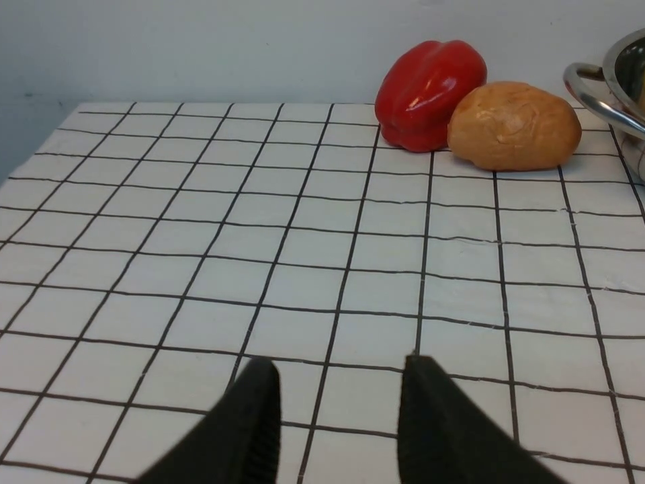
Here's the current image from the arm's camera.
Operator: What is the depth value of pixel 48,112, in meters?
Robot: Roughly 0.617 m.
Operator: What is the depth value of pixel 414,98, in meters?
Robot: Roughly 0.467 m.
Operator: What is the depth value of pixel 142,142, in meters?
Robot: Roughly 0.526 m.
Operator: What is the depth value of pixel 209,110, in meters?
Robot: Roughly 0.572 m.
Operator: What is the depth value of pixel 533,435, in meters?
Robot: Roughly 0.283 m.
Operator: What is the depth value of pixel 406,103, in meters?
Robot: Roughly 0.470 m.
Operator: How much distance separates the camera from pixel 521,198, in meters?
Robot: 0.442 m from the camera.
